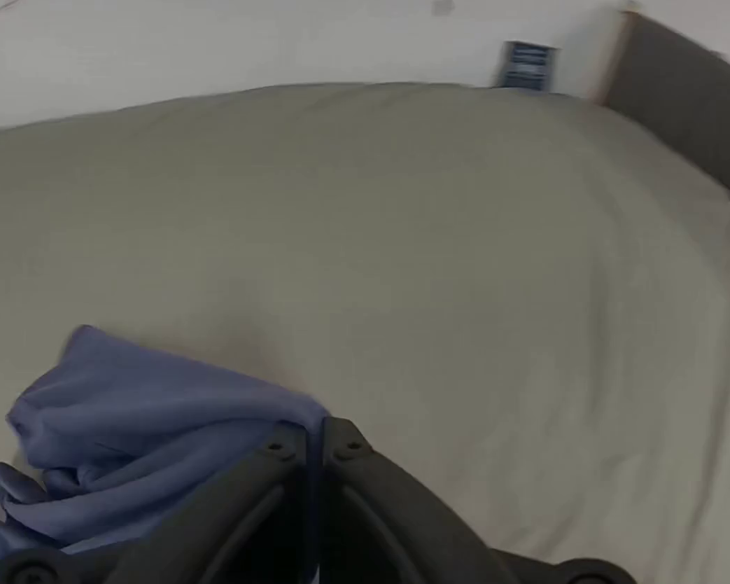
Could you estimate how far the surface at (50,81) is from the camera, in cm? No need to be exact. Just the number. 52
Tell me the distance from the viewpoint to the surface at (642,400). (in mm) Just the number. 375
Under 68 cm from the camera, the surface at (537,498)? yes
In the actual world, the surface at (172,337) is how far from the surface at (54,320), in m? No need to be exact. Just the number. 0.14
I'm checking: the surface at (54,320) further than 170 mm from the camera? yes
